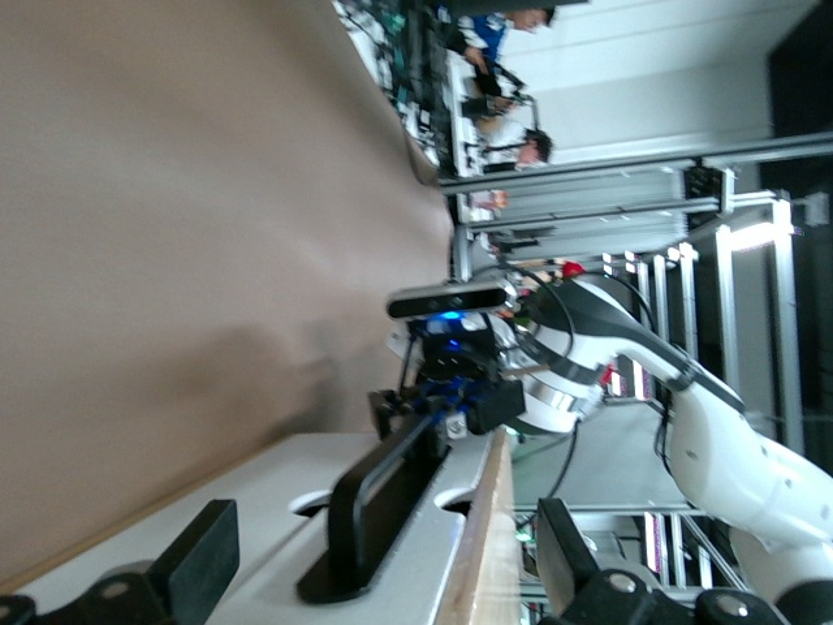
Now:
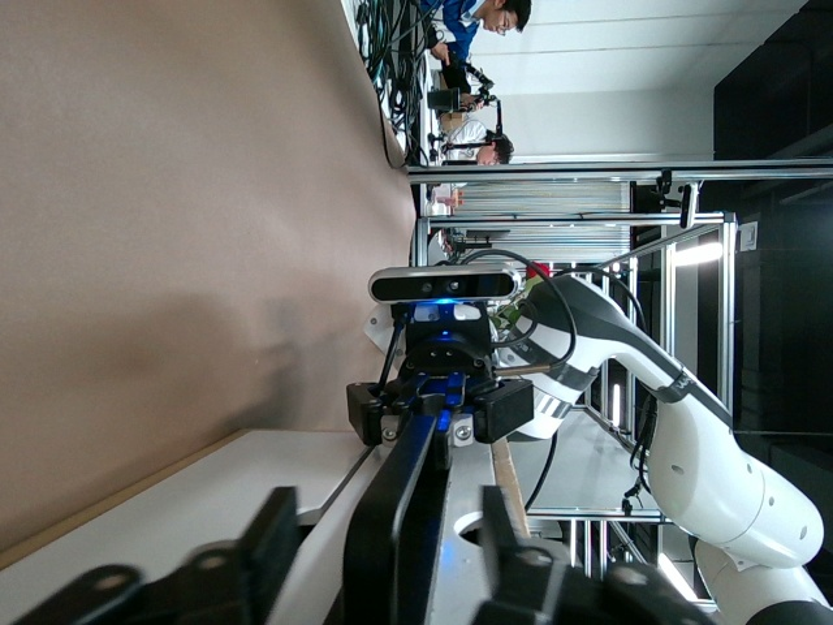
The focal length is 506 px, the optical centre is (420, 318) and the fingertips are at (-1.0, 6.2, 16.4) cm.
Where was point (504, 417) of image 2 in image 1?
[494, 412]
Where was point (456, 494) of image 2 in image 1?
[447, 476]
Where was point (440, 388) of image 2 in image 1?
[444, 391]
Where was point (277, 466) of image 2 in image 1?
[312, 462]
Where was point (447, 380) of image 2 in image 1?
[450, 384]
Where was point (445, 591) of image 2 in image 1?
[411, 540]
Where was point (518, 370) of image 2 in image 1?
[526, 370]
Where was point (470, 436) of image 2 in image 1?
[463, 430]
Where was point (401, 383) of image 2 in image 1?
[415, 387]
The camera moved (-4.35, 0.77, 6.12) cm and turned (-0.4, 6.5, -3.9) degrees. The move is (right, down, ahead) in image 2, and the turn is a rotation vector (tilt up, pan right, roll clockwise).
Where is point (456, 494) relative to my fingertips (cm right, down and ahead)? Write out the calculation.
Same point in image 1: (447, 476)
Lens distortion: small
Without the rotation = (447, 476) rotated by (0.4, -6.5, 3.9) degrees = (379, 472)
Shift in x = 379 − 456 = -77 px
Pixels from centre = 379 − 420 = -41 px
Depth = (focal length × move right − pixels from centre × move ahead) / shift = (506 × (-4.35) − (-41) × 6.12) / (-77) = (-2201.1 − (-250.92)) / (-77) = -1950.18 / (-77) = 25.3 cm
Right of the camera = (x − centre x) × depth / focal length = (456 − 420) × 25.3 / 506 = 1.8 cm
Down from the camera = (y − centre y) × depth / focal length = (494 − 318) × 25.3 / 506 = 8.8 cm
Offset = (right, down, depth) − fingertips = (1.8, 8.8, 25.3) − (-1.0, 6.2, 16.4) = (2.8, 2.6, 8.9) cm
Between the fingers? no
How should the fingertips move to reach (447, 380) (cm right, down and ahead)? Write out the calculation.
Same point in image 1: (450, 384)
Lens distortion: small
Without the rotation = (450, 384) rotated by (0.4, -6.5, 3.9) degrees = (388, 380)
Shift in x = 388 − 447 = -59 px
Pixels from centre = 388 − 420 = -32 px
Depth = (focal length × move right − pixels from centre × move ahead) / shift = (506 × (-4.35) − (-32) × 6.12) / (-59) = (-2201.1 − (-195.84)) / (-59) = -2005.26 / (-59) = 34.0 cm
Right of the camera = (x − centre x) × depth / focal length = (447 − 420) × 34.0 / 506 = 1.8 cm
Down from the camera = (y − centre y) × depth / focal length = (380 − 318) × 34.0 / 506 = 4.2 cm
Offset = (right, down, depth) − fingertips = (1.8, 4.2, 34.0) − (-1.0, 6.2, 16.4) = (2.8, -2.0, 17.6) cm
Between the fingers? no
